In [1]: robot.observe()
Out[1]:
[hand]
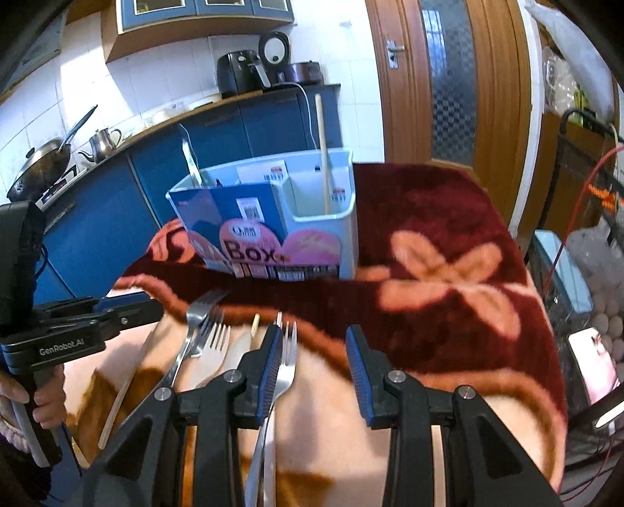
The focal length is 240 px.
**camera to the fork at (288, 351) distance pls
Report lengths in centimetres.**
18.0 centimeters

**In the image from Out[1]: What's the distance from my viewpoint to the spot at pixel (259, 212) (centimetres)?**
18.7 centimeters

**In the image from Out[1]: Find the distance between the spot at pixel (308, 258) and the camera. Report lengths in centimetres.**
22.0 centimeters

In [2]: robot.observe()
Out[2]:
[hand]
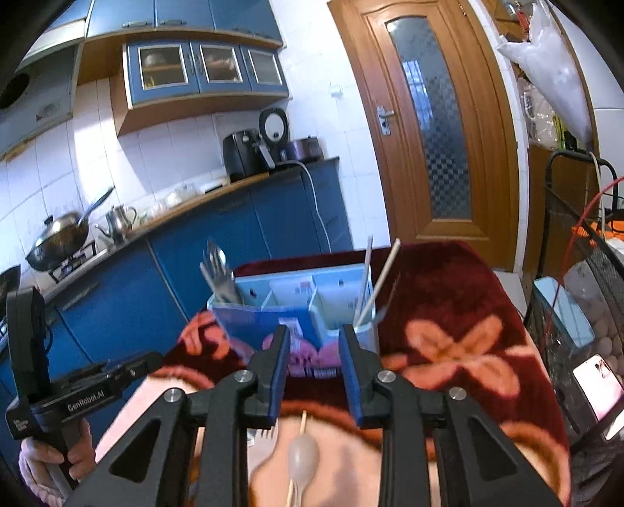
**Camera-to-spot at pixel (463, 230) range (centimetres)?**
122.8 centimeters

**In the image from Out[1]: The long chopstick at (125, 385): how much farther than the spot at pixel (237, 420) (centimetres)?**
10.0 centimeters

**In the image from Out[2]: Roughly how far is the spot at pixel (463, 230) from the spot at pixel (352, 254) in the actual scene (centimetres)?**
109.7 centimeters

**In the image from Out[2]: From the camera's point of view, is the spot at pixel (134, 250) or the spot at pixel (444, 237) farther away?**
The spot at pixel (444, 237)

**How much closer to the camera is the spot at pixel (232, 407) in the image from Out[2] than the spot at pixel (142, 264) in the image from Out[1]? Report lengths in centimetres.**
25.7 centimeters

